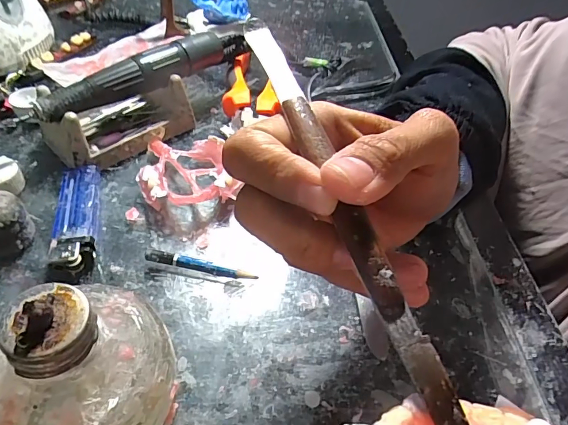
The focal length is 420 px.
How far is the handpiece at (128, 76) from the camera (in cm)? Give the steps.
Edge pixels: (35, 113), (243, 35)
Physical span across the line of sight ≈ 16.6 cm
Apparent span = √((243 − 35)² + (113 − 35)²) = 222 px
Distance = focal length × physical span / apparent span = 420 × 16.6 / 222 = 31.4 cm
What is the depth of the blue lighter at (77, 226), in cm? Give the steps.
Edge pixels: (87, 165), (71, 273)
Physical span across the line of sight ≈ 6.8 cm
Apparent span = √((87 − 71)² + (273 − 165)²) = 109 px
Distance = focal length × physical span / apparent span = 420 × 6.8 / 109 = 26.2 cm
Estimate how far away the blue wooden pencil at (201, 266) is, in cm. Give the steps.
Edge pixels: (144, 253), (257, 278)
Physical span across the line of sight ≈ 6.8 cm
Apparent span = √((257 − 144)² + (278 − 253)²) = 116 px
Distance = focal length × physical span / apparent span = 420 × 6.8 / 116 = 24.6 cm
